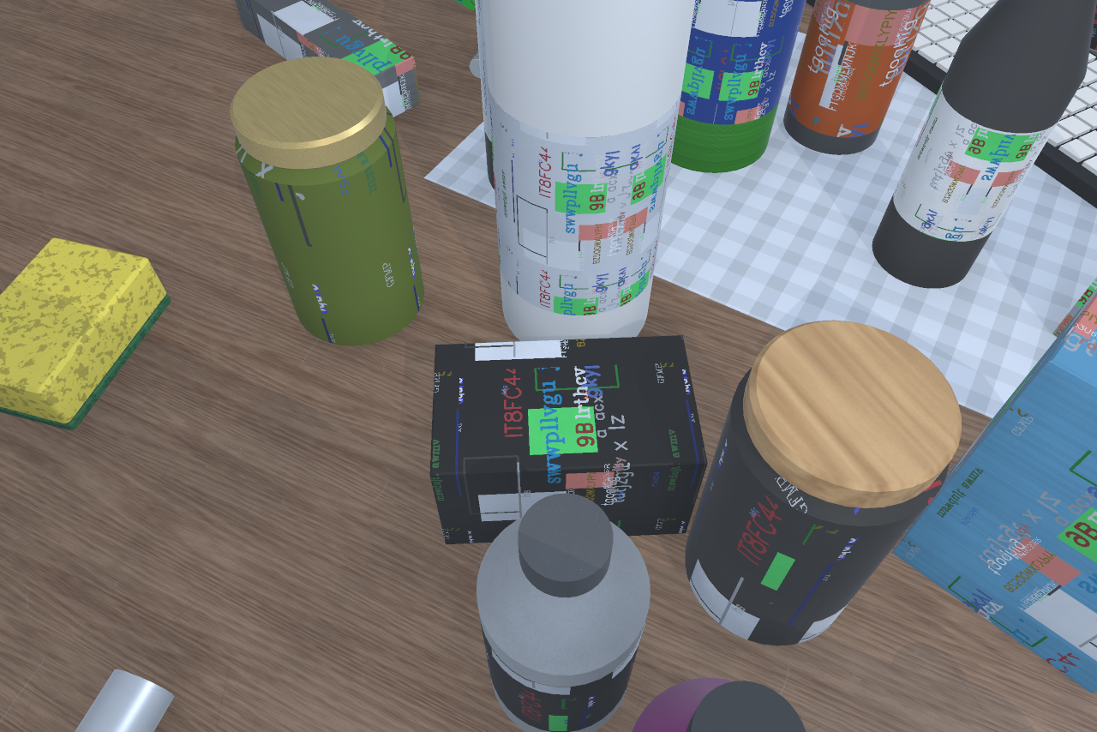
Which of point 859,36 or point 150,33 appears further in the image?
point 150,33

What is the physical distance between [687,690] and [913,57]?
55.7cm

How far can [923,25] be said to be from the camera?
0.65 m

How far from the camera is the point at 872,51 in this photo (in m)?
0.51

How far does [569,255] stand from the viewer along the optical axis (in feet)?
1.31

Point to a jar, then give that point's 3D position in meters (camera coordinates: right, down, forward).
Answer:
[331, 196], at (-0.101, -0.079, 0.378)

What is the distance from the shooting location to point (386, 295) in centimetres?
44.3

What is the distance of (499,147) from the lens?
0.38 metres

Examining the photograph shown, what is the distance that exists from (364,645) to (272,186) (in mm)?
214

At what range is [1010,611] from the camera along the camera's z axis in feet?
1.18

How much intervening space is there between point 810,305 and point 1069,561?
211 mm

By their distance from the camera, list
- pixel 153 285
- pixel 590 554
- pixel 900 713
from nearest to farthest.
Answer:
pixel 590 554 < pixel 900 713 < pixel 153 285

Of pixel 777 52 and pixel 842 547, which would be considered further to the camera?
pixel 777 52

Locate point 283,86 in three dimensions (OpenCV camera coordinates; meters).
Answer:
(-0.125, -0.132, 0.382)

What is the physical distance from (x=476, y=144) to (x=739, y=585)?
375mm

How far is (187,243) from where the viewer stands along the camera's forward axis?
1.712 feet

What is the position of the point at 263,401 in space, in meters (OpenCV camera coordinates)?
(-0.157, 0.020, 0.448)

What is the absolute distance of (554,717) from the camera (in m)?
0.31
